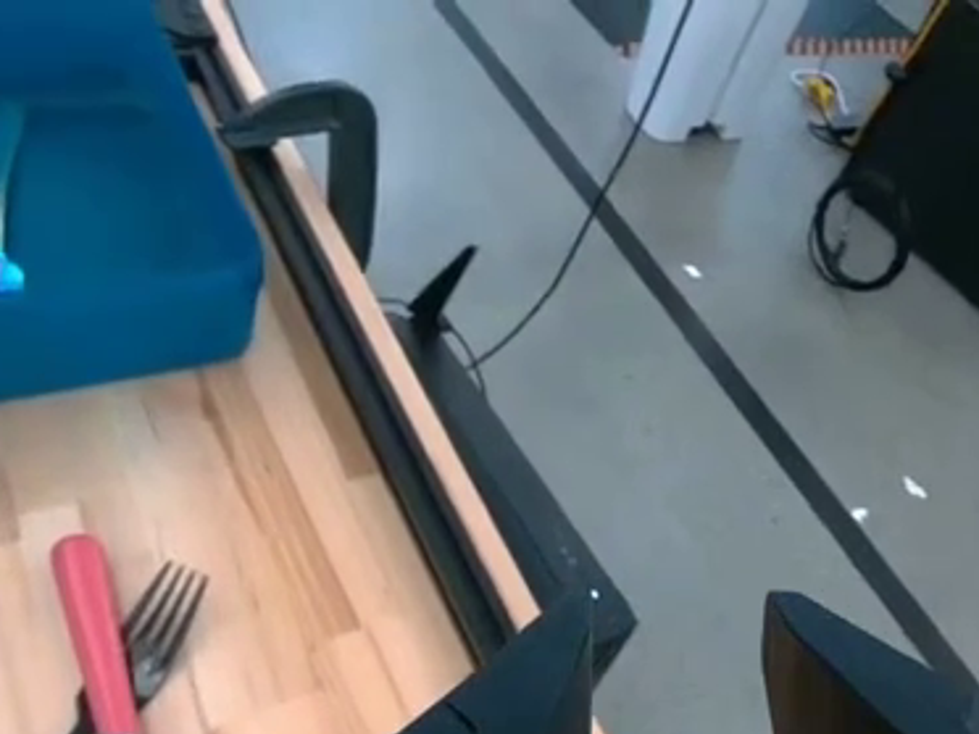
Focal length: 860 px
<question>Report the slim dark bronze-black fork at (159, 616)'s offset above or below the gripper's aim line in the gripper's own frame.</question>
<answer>The up/down offset of the slim dark bronze-black fork at (159, 616) from the tool axis, in the gripper's own frame, is 12.3 cm down.</answer>
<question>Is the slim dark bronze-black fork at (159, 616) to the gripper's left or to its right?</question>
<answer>To line up with the slim dark bronze-black fork at (159, 616), the gripper must shift left.</answer>
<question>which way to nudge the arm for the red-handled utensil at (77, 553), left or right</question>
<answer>The side of the gripper that the red-handled utensil at (77, 553) is on is the left.</answer>
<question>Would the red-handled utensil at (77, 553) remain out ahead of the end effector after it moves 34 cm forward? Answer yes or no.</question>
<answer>No</answer>
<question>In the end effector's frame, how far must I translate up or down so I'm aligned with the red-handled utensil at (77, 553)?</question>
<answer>The up/down move of the end effector in its own frame that lines it up with the red-handled utensil at (77, 553) is 9.8 cm down.</answer>
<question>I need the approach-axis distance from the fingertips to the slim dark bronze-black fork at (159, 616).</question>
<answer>Depth-wise, along the approach, the slim dark bronze-black fork at (159, 616) lies in front of the fingers by 21.6 cm.</answer>
